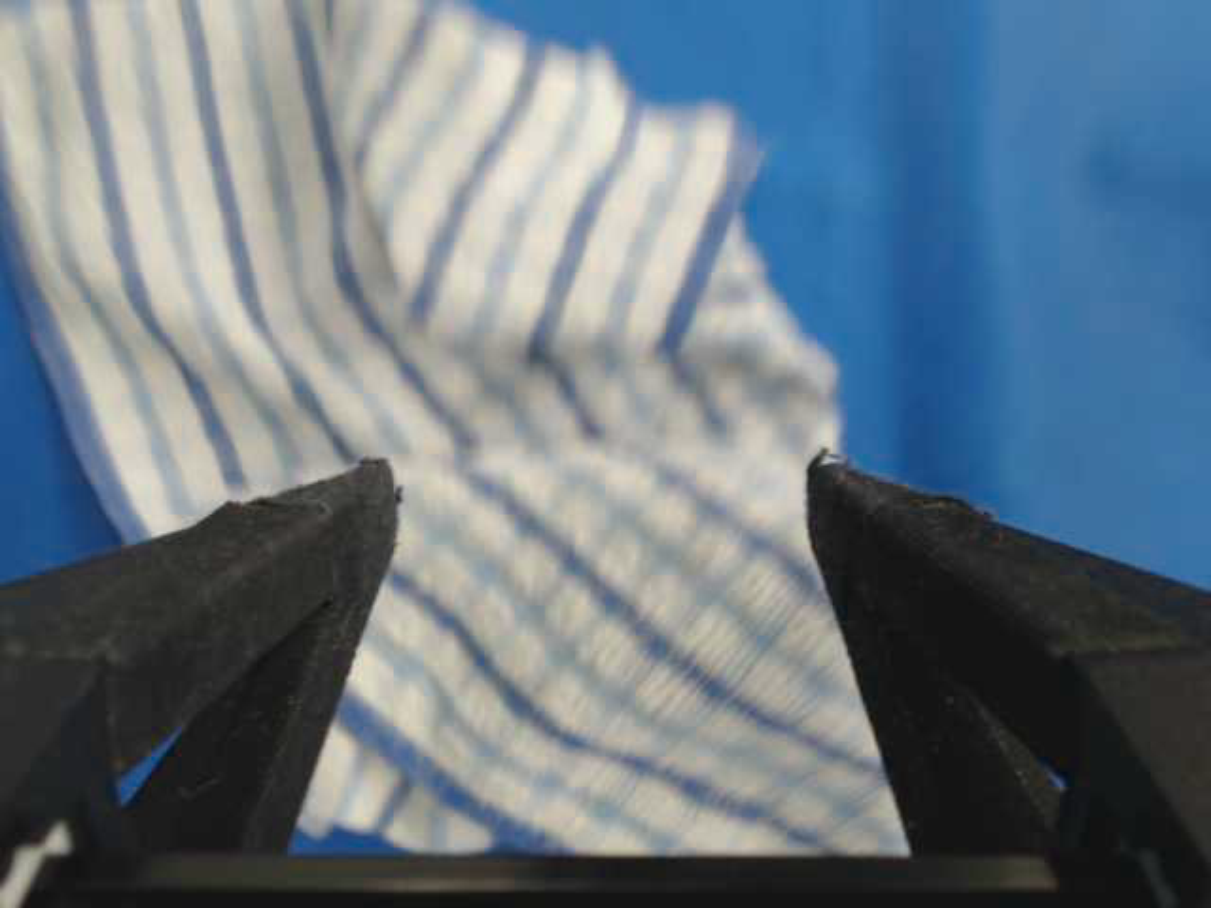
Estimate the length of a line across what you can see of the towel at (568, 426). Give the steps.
Actual size ≈ 18.3 cm
Edges: (69, 426), (839, 426)
Size in the image = 839 - 69 = 770 px
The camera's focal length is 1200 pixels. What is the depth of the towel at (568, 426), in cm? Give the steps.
Depth = focal length * actual size / size in the image = 1200 * 18.3 / 770 = 28.5 cm
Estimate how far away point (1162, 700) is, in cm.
8.8
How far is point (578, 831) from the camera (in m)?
0.26
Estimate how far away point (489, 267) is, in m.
0.29
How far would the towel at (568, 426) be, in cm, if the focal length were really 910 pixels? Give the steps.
Depth = focal length * actual size / size in the image = 910 * 18.3 / 770 = 21.6 cm
